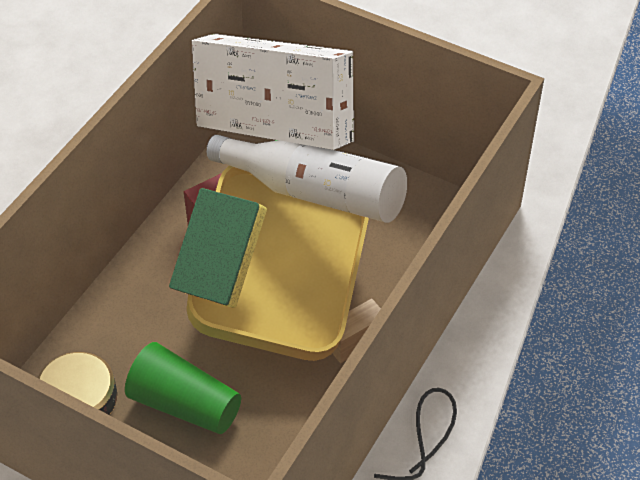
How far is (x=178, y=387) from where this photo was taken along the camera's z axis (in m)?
1.396

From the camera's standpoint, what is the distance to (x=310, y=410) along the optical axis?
4.751 feet

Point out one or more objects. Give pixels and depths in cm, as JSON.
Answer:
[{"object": "sponge", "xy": [218, 247], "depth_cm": 138.7}, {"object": "tray", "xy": [288, 276], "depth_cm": 147.1}]

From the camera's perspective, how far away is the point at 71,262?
1491 mm

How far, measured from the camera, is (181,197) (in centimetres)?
163.8

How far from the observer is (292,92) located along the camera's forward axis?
1403mm

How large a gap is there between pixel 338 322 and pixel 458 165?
0.941ft

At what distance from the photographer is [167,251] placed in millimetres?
1585

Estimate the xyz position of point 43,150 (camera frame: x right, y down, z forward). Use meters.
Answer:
(-0.353, -0.114, 1.691)

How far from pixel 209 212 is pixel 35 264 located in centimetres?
19.7

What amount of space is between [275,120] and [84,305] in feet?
1.060

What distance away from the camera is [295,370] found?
148.0 cm

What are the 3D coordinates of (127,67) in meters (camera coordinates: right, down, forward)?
(-0.259, -0.232, 1.784)

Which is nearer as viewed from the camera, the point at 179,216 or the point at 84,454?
the point at 84,454

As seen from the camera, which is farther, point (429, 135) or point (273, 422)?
point (429, 135)

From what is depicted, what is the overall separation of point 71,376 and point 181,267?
0.573ft

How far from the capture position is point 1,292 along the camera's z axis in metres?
1.380

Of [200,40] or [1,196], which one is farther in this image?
[1,196]
